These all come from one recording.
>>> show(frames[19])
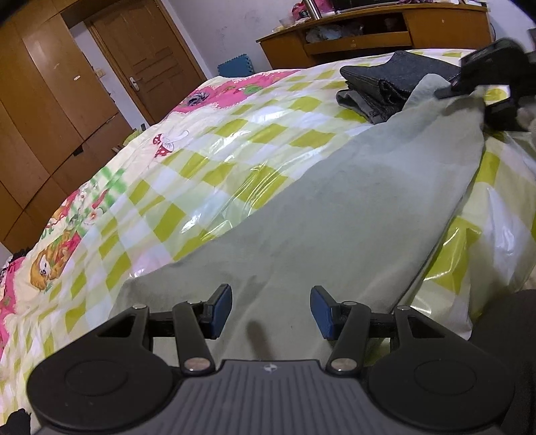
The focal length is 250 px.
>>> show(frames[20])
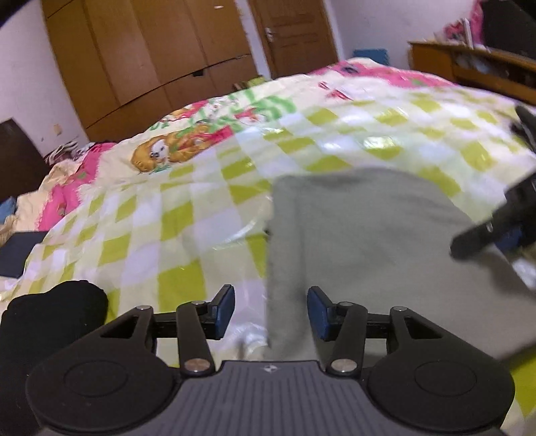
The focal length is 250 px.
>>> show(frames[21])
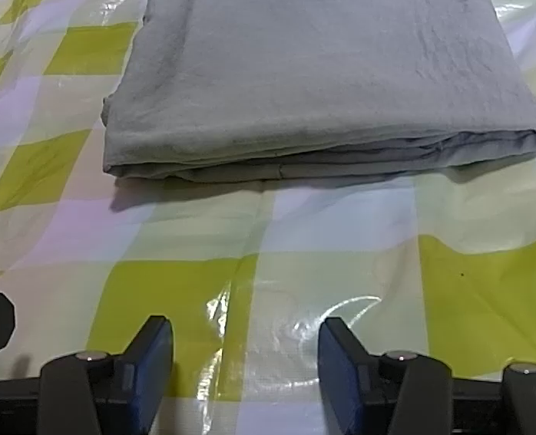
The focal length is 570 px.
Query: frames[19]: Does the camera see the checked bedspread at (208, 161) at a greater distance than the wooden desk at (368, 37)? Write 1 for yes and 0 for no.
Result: 0
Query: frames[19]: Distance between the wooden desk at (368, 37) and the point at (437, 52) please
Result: The wooden desk at (368, 37) and the point at (437, 52) are 592 millimeters apart.
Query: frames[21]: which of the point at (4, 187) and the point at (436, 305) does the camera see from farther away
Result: Of the point at (4, 187) and the point at (436, 305), the more distant from the viewpoint is the point at (4, 187).
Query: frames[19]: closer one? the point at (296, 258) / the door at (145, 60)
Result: Depth-wise, of the point at (296, 258) and the door at (145, 60), the nearer is the point at (296, 258).
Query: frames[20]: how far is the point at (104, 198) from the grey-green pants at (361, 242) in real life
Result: The grey-green pants at (361, 242) and the point at (104, 198) are 525 millimeters apart.
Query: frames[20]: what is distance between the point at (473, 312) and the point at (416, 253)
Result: Measured in 3D, the distance from the point at (473, 312) to the point at (416, 253) is 66 millimeters.
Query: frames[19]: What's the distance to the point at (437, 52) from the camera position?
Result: The point at (437, 52) appears at a camera distance of 372 millimeters.
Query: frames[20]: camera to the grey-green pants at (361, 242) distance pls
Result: The camera sees the grey-green pants at (361, 242) at a depth of 179 millimeters.
